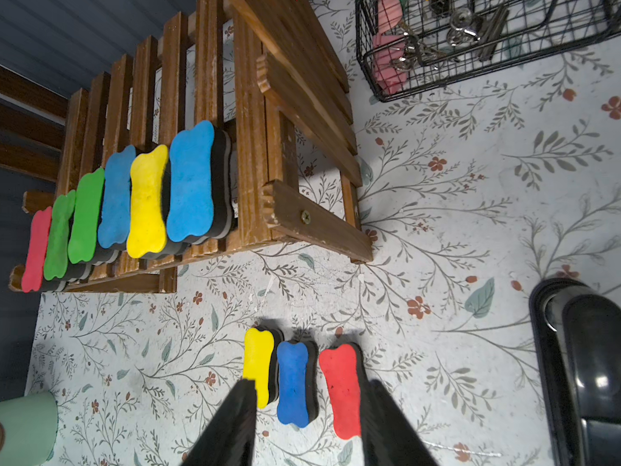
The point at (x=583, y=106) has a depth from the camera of 234 mm.
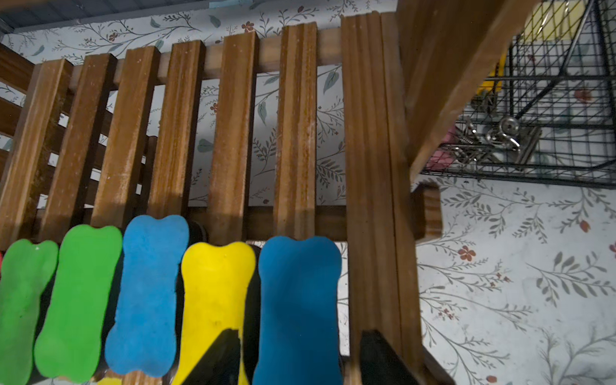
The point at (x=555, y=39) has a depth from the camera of 300 mm.
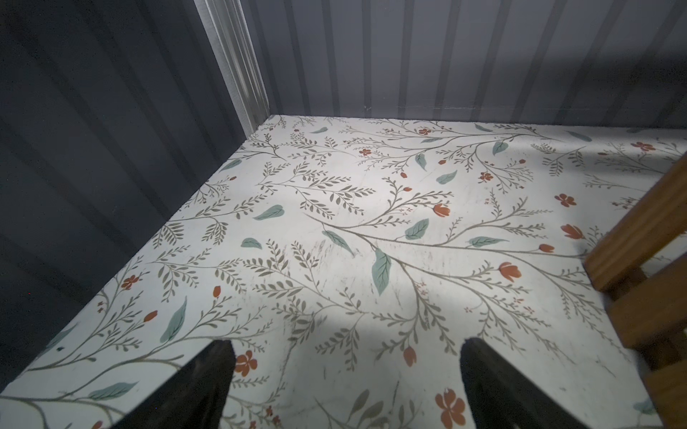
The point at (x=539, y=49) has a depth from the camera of 305 mm.
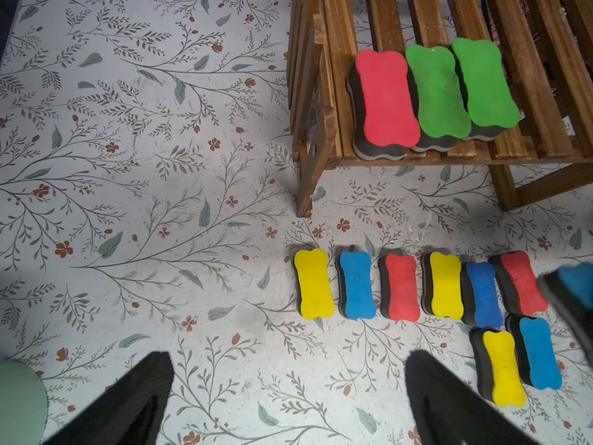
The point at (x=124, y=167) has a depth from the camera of 303 mm.
